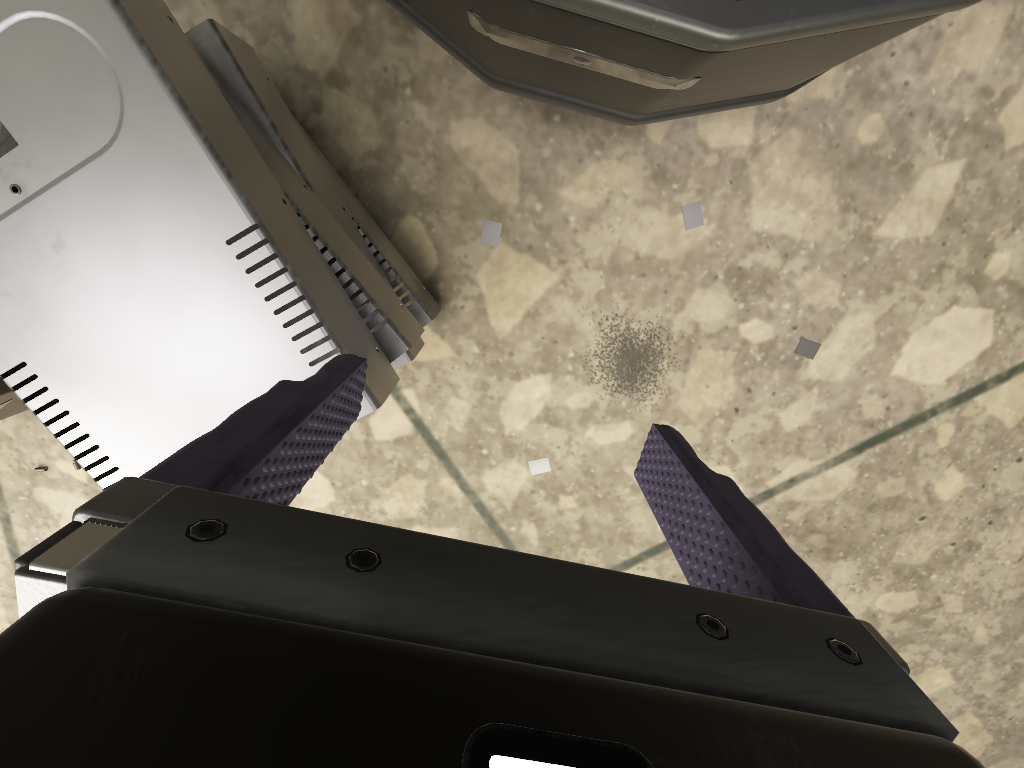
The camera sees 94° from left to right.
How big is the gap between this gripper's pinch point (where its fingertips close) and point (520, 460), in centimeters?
38.0

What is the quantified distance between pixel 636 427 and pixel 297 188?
0.407 meters

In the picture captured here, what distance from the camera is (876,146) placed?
0.456 m

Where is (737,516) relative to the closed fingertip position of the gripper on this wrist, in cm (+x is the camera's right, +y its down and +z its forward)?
(6.2, 2.1, -5.9)

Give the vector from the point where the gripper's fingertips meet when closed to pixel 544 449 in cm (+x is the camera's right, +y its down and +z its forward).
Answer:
(4.0, 6.2, 36.8)

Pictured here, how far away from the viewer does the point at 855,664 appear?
0.224ft

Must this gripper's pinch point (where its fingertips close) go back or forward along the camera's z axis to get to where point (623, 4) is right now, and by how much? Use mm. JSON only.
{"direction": "forward", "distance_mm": 26}

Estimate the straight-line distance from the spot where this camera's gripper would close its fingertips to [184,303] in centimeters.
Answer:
21.0

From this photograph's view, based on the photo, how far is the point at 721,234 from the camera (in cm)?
48.0

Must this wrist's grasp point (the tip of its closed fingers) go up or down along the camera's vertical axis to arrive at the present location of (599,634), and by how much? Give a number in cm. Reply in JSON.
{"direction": "down", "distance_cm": 1.9}

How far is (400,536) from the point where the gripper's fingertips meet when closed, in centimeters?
11.6

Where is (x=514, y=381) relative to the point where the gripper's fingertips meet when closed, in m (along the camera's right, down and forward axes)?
(0.005, -0.016, 0.341)

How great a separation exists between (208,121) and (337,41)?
0.773 ft

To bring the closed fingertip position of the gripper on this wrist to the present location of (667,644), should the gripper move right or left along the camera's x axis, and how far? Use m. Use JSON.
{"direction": "right", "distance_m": 0.023}

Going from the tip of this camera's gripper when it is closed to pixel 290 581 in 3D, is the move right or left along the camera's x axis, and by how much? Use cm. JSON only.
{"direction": "left", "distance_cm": 2.5}

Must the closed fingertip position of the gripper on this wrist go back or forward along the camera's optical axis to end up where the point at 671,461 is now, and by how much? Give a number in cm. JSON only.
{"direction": "back", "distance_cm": 2.4}

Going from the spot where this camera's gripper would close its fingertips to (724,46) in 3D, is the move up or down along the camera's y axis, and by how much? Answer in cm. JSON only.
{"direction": "up", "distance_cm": 17.0}

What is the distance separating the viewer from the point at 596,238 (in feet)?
1.574

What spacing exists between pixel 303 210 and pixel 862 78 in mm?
504

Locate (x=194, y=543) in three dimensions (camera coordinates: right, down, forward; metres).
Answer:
(-0.040, 0.020, 0.060)
